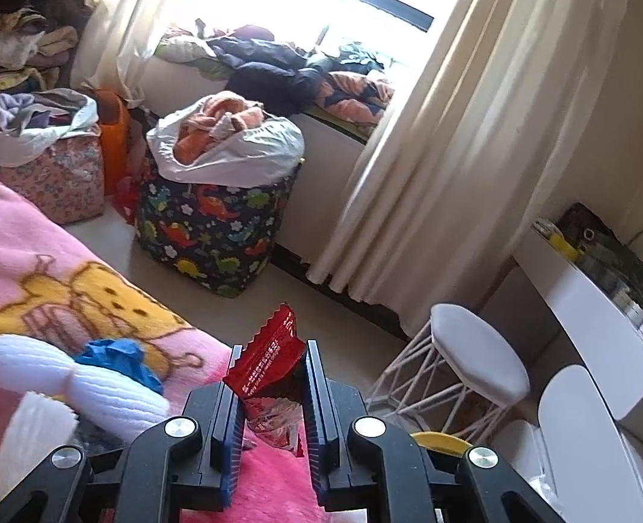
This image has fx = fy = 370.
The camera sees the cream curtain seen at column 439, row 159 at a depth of 121 centimeters.
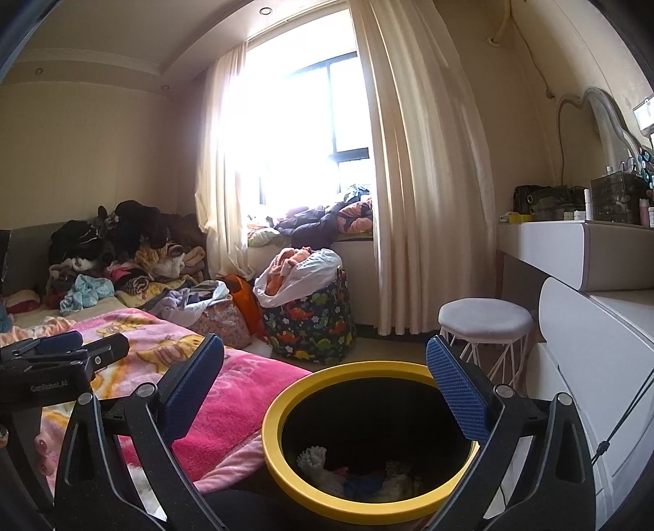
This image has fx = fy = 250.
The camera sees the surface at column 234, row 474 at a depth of 19 centimeters.
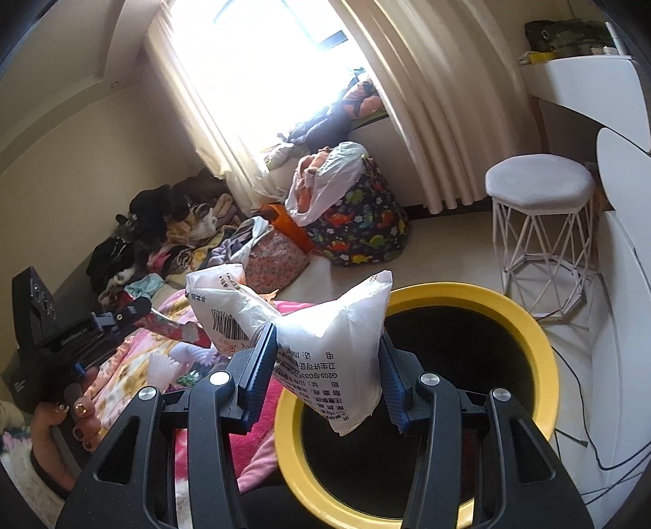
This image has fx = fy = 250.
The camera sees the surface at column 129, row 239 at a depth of 149 centimeters.
